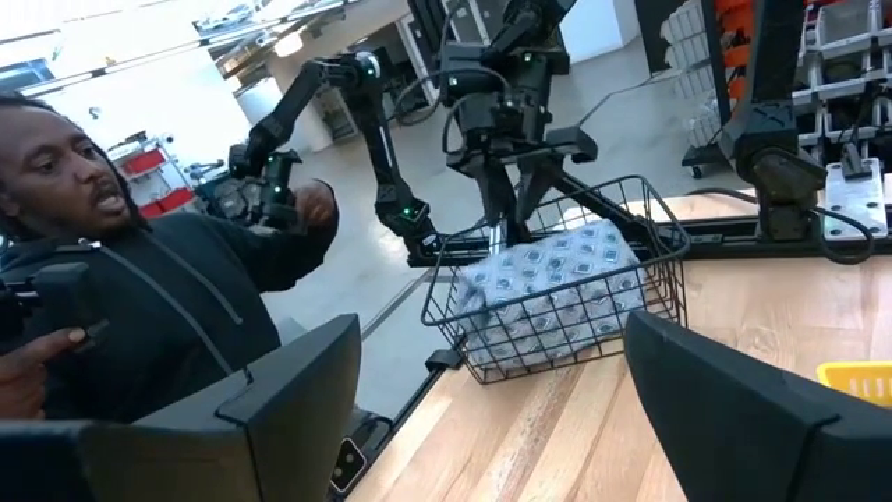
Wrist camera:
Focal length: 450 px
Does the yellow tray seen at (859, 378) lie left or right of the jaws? Right.
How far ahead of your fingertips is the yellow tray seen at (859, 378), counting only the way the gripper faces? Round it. 18 cm.
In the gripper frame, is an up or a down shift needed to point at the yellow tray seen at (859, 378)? Down.
